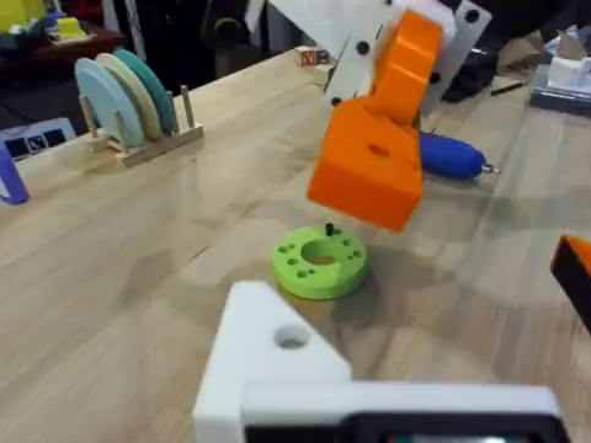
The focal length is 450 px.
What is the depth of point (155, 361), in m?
0.333
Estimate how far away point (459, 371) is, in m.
0.340
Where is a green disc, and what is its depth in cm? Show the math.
Position in the image: (319, 260)
Edge pixels: (272, 263), (366, 263)
Span in the image = 366 - 272 = 94 px
Real span ~ 8.4 cm
Depth = focal length * real span / span in the image = 450 * 8.4 / 94 = 40.2 cm
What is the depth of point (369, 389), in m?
0.108
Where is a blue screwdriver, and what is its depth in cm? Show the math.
Position in the image: (453, 159)
Edge pixels: (453, 179), (462, 142)
Span in the image = sqrt((462 - 453)**2 + (179 - 142)**2) = 38 px
Real span ~ 4.6 cm
Depth = focal length * real span / span in the image = 450 * 4.6 / 38 = 54.5 cm
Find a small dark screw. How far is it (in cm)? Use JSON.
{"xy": [362, 47], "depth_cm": 27.4}
